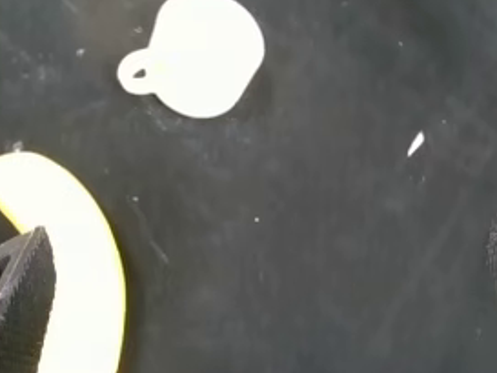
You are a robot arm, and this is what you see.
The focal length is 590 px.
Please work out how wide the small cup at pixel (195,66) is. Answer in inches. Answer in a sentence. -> A grasp on the small cup at pixel (195,66) requires a jaw opening of about 2.1 inches.
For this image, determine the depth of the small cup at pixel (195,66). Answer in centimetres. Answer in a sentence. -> Measured from the camera, the small cup at pixel (195,66) is 28.5 centimetres away.
